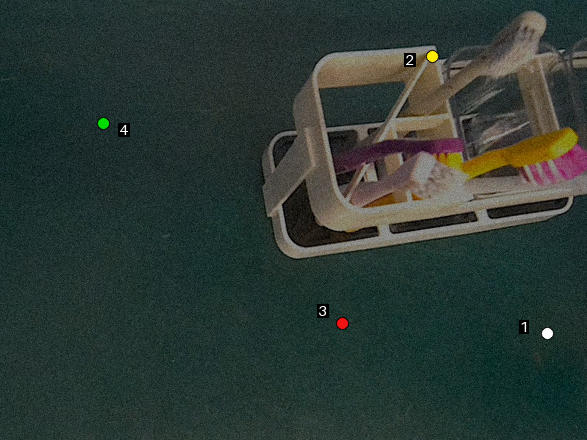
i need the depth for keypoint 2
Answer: It's roughly 267 mm from the lens.
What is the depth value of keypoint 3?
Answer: Looks like 342 mm.
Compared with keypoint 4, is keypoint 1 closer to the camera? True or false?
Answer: false
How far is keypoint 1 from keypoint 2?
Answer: The distance is about 223 mm.
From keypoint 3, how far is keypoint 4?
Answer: Just about 203 mm.
